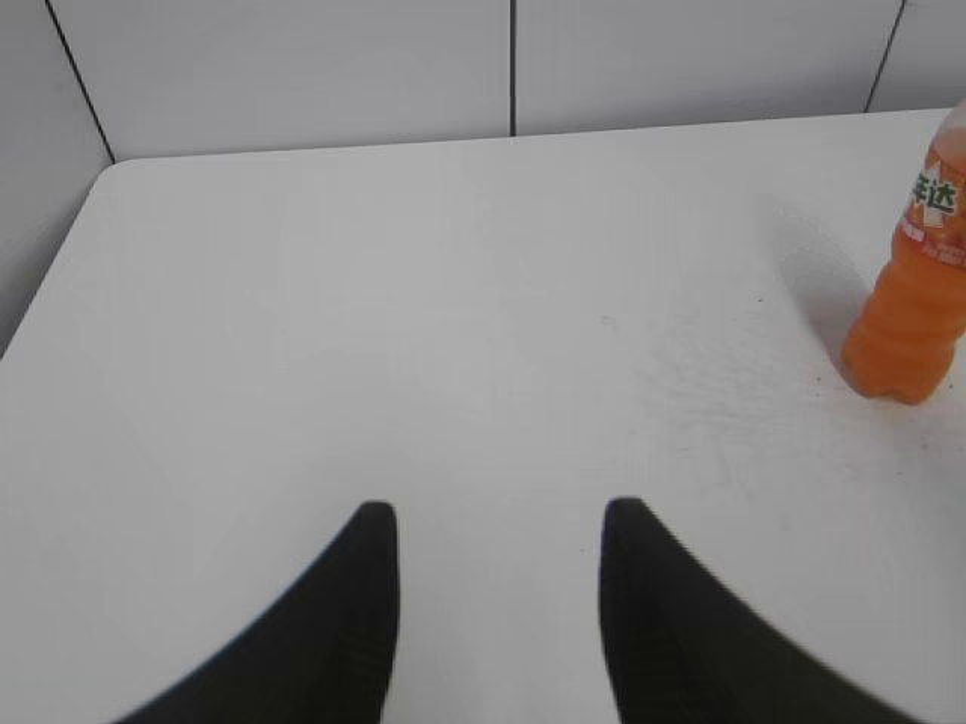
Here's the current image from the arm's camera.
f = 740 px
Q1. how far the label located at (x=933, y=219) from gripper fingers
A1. Around 38.6 centimetres

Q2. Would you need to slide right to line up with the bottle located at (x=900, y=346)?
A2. Yep

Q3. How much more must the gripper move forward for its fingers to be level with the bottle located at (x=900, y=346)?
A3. Around 32.7 centimetres

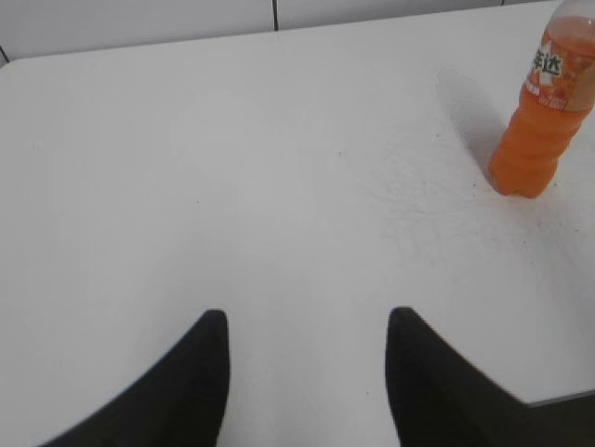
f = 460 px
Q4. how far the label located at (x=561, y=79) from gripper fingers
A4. Around 36.0 centimetres

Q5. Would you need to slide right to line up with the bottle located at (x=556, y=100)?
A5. Yep

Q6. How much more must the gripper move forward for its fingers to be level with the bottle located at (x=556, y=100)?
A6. Around 29.7 centimetres

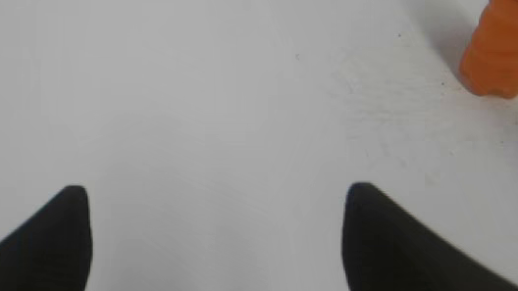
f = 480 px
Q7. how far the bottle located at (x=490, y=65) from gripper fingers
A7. Around 43.0 centimetres

